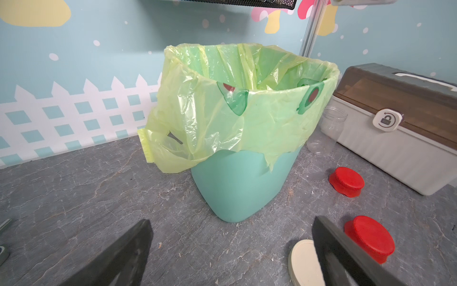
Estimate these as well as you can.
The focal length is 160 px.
Viewing the camera frame correctly, on which side of the gripper is the red lid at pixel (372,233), left or right?
Options: right | left
right
If the camera pans steadily, which direction, left or right, makes the red lid drop out of view soonest?
Options: right | left
left
